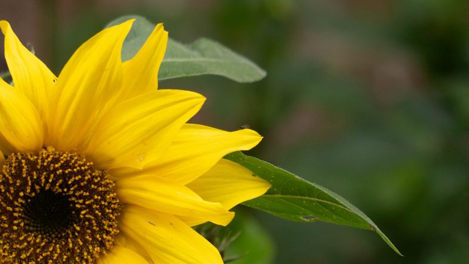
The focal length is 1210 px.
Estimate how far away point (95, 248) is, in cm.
40.1
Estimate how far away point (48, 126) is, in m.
0.385
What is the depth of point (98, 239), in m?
0.403
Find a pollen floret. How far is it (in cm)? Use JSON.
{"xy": [48, 214], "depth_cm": 41.8}
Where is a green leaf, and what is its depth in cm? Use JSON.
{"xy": [303, 199], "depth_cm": 37.5}
